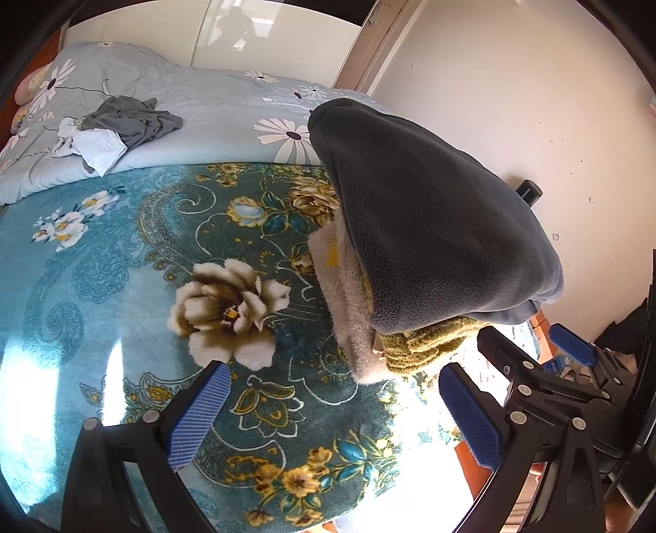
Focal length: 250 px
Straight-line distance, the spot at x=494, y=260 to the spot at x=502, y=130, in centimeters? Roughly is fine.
around 212 cm
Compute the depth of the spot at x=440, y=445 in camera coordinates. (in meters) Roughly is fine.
around 0.30 m
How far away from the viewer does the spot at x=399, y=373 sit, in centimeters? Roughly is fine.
around 23 cm
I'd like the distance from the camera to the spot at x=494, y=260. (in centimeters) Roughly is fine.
around 14 cm
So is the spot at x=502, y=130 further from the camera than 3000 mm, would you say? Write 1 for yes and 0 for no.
0
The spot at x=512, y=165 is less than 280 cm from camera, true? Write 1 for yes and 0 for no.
1
